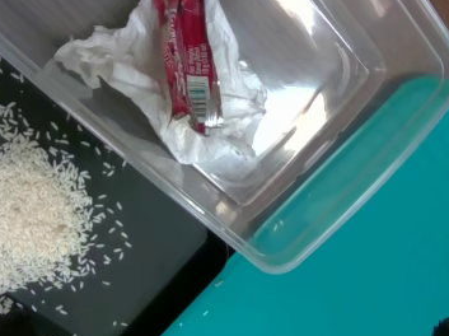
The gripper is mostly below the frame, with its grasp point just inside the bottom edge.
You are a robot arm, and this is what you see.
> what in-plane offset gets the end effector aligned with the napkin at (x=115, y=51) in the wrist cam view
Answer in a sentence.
The sideways and vertical offset from the gripper's axis to the napkin at (x=115, y=51) is 7.8 centimeters to the left and 3.4 centimeters up.
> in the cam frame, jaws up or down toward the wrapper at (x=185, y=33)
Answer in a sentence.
For the fingers to point right at the wrapper at (x=185, y=33), the wrist-cam view says move up.
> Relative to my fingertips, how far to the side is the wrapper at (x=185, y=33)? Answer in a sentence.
With respect to the gripper tips, the lateral displacement of the wrapper at (x=185, y=33) is 3.5 centimeters to the left.
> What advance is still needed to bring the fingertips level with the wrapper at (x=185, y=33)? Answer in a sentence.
The forward offset of the wrapper at (x=185, y=33) from the gripper's fingertips along the gripper's axis is 22.0 centimeters.
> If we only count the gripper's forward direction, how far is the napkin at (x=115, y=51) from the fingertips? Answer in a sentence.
Measured along the approach axis, the fingertips are short of the napkin at (x=115, y=51) by 20.3 centimeters.
